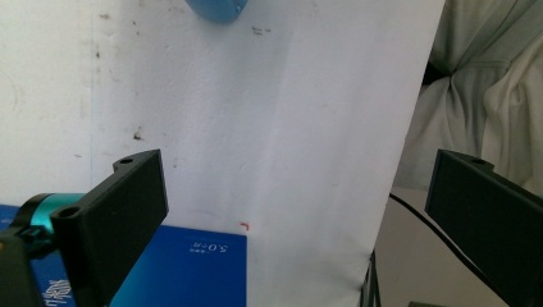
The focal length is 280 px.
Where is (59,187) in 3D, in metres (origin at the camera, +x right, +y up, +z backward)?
(-0.201, -0.032, -0.262)

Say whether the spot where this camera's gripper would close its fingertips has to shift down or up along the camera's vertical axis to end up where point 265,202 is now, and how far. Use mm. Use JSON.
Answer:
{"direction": "down", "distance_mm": 43}

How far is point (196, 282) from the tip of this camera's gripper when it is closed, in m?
0.153

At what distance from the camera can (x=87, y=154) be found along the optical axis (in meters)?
0.256

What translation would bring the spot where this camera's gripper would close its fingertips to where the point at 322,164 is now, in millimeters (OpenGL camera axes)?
(41, -3, -165)

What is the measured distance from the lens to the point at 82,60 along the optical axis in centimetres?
23.5

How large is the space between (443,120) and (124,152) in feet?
1.378

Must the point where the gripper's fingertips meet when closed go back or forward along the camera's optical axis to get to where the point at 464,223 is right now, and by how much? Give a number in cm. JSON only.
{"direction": "back", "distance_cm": 3.1}

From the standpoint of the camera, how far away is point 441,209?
93 millimetres

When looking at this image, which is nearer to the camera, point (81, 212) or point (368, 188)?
point (81, 212)

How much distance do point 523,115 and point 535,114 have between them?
0.015 meters

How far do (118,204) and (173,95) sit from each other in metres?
0.196

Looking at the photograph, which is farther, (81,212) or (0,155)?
(0,155)

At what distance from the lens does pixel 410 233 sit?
1.034 metres

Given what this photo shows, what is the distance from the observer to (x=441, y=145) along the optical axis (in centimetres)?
40.6

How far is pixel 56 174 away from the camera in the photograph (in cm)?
25.8

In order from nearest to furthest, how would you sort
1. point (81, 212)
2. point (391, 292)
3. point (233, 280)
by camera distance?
point (81, 212) < point (233, 280) < point (391, 292)

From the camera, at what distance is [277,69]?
25.1cm

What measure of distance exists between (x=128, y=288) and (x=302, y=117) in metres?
0.197

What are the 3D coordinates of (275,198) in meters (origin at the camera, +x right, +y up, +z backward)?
(0.004, -0.046, -0.283)

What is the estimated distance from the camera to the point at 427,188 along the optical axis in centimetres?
44.4

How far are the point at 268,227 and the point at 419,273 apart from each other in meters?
1.072

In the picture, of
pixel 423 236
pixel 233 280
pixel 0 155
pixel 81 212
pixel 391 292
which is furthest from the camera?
pixel 391 292

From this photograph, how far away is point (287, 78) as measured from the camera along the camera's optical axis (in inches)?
10.01

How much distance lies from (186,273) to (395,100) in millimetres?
243

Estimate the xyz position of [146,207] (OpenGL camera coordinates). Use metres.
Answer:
(-0.039, -0.017, -0.086)
